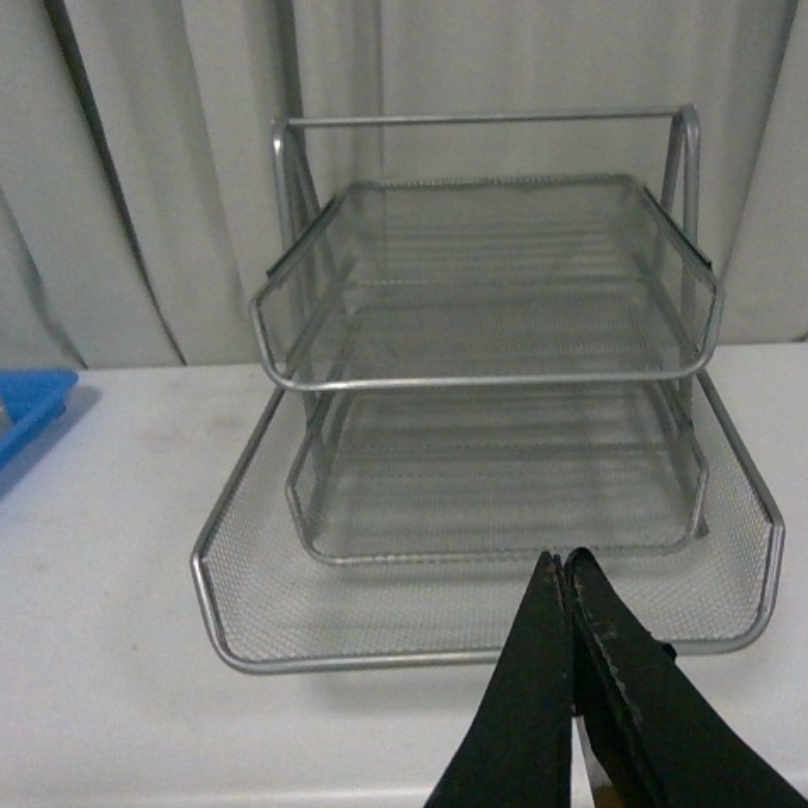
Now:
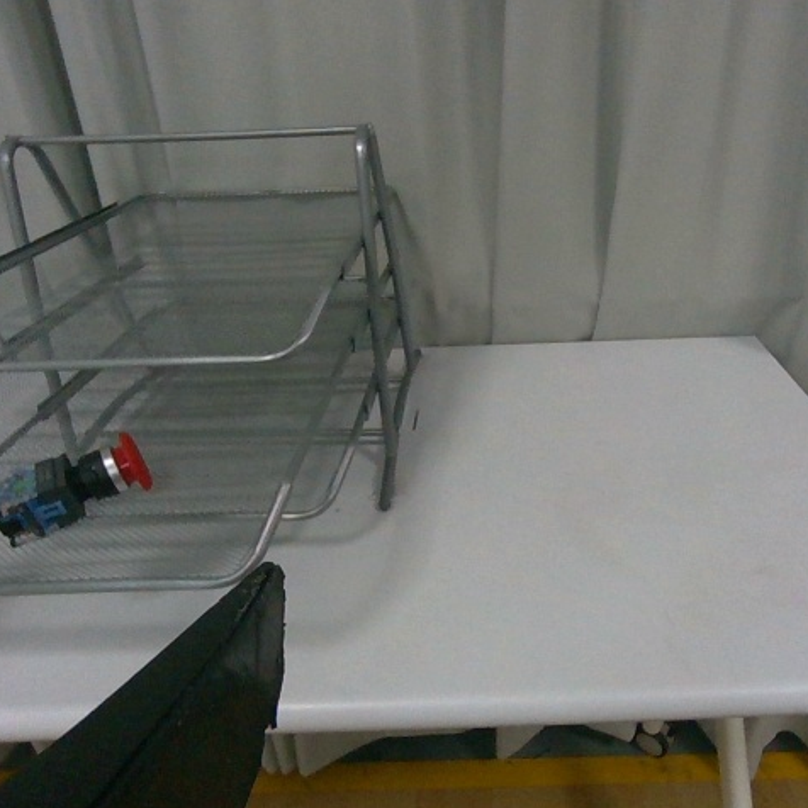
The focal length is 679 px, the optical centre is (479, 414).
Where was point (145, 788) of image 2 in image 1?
on the gripper
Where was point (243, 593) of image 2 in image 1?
on the gripper
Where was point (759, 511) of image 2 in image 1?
hidden
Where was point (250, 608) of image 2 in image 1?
on the gripper
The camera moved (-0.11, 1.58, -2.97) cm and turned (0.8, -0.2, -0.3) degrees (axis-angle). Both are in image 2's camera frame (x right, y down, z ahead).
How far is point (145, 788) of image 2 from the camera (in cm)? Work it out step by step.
Same point in image 1: it moves with the camera, so can't triangulate
Estimated depth ≈ 6.6 cm
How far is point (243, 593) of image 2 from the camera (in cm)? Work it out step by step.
Same point in image 1: it moves with the camera, so can't triangulate
Estimated depth ≈ 8.9 cm
